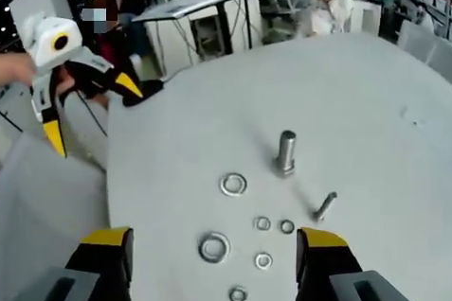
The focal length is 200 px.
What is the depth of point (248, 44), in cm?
199.0
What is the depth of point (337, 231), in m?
0.18
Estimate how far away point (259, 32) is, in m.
2.03
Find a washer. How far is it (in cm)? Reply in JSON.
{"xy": [232, 184], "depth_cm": 26.2}
